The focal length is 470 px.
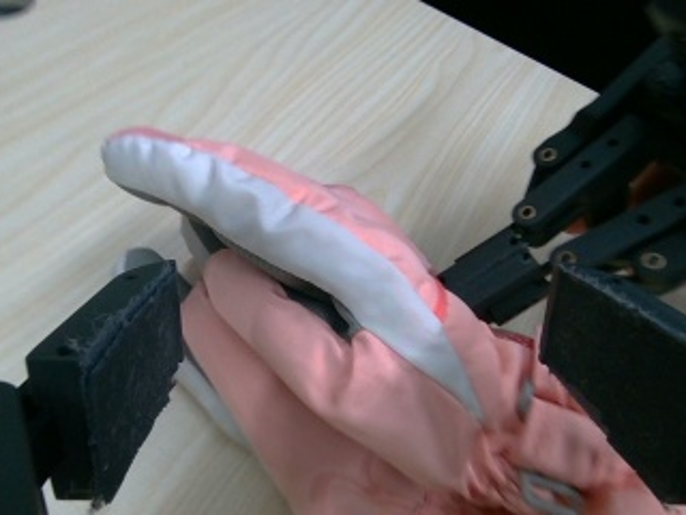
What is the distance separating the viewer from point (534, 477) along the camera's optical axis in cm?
12.0

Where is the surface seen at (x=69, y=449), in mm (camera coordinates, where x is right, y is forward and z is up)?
(-37, 60, -26)

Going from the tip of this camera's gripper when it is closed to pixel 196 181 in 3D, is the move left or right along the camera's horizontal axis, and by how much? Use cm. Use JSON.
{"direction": "left", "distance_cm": 4.7}

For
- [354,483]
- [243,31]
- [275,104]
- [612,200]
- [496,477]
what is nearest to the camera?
[496,477]

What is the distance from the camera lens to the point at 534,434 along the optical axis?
0.385ft

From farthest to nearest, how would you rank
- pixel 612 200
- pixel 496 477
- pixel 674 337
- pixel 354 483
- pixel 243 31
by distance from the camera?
pixel 243 31 > pixel 612 200 > pixel 354 483 > pixel 496 477 > pixel 674 337

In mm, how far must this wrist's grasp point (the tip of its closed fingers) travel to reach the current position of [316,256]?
19

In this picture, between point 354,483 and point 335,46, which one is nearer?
point 354,483

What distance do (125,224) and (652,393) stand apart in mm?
212

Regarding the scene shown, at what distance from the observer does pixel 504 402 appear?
12.3 cm

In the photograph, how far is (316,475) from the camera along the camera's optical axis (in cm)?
14.4

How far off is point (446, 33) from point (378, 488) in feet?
1.171

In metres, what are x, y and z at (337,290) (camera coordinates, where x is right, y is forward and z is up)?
(-0.002, 0.128, -0.009)

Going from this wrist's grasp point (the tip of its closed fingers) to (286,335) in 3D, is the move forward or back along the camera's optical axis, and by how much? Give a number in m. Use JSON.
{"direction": "forward", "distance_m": 0.020}

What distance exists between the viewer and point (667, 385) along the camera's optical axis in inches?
2.72

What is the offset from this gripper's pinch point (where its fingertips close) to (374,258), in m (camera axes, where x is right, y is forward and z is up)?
(0.004, 0.012, 0.007)

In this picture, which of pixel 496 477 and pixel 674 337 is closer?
pixel 674 337

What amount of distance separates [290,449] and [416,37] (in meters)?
0.330

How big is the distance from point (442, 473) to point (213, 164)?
0.105m

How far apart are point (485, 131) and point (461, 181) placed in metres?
0.057

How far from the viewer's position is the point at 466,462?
0.122 meters

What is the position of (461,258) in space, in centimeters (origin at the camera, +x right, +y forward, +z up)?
(4.1, 16.5, 0.0)

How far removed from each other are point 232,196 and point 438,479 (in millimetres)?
94

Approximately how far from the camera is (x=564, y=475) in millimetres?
108

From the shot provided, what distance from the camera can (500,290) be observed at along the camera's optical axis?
155mm

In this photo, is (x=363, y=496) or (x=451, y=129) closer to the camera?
(x=363, y=496)

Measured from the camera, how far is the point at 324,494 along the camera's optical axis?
143 millimetres
